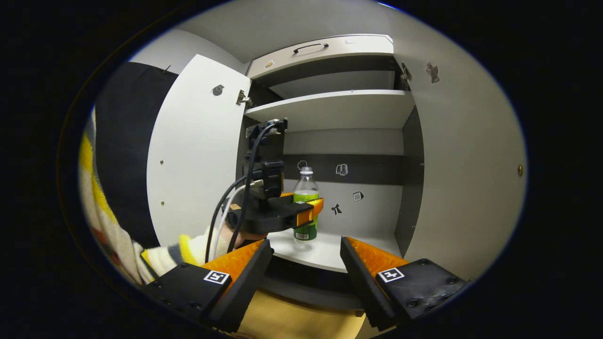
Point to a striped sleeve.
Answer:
(165, 256)

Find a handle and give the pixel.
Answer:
[326,45]

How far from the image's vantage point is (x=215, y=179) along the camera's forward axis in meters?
0.343

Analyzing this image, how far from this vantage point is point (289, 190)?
0.587 metres

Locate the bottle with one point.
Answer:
(306, 185)

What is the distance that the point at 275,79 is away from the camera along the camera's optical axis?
421mm

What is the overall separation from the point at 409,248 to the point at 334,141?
442 mm

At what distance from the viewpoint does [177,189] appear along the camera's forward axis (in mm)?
247

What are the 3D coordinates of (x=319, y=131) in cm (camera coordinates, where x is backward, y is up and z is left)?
(-54.2, 17.8, -6.4)

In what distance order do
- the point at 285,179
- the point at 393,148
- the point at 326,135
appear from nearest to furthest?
the point at 393,148, the point at 326,135, the point at 285,179

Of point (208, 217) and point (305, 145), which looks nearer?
point (208, 217)

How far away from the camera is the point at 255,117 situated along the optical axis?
440mm

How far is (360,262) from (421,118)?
0.261 meters

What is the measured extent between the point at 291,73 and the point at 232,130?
28.2 cm

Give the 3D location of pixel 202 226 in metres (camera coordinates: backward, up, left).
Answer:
(-0.302, -0.156, 0.257)

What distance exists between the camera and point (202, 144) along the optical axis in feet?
0.984

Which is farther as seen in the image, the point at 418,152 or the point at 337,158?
the point at 337,158

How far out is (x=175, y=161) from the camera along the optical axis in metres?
0.240

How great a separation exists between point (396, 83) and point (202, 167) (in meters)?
0.642

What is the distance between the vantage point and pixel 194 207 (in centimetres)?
28.6
